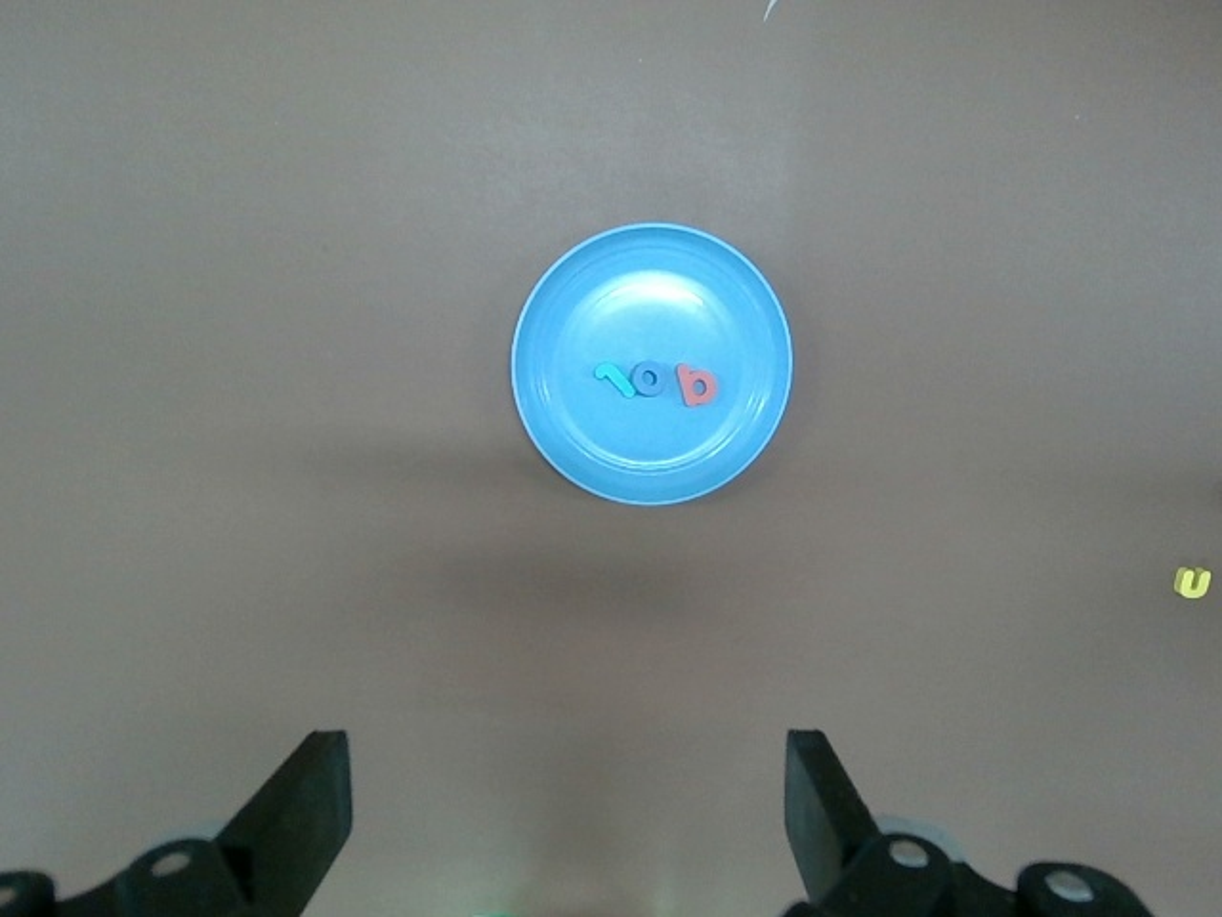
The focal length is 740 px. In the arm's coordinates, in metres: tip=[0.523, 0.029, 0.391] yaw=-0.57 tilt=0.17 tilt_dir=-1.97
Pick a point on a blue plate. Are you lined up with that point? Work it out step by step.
Blue plate: at (575, 430)
Going straight down, the gripper lands at: (586, 416)
Gap right in the image: about -0.009 m
Gap up in the image: about -0.010 m
Image right, in the arm's axes = (cos(yaw), sin(yaw)) = (cos(-0.57), sin(-0.57)) = (0.842, -0.540)
Image up, in the arm's axes = (-sin(yaw), cos(yaw)) = (0.540, 0.842)
Move = gap right * image right + gap up * image up = -0.009 * (0.842, -0.540) + (-0.010) * (0.540, 0.842) = (-0.013, -0.004) m
Goal = tip + move = (0.523, 0.029) + (-0.013, -0.004) = (0.510, 0.025) m
Length of the move = sqrt((-0.013)^2 + (-0.004)^2) = 0.014 m
Lined up (within 0.02 m)? 0.014 < 0.02, so yes
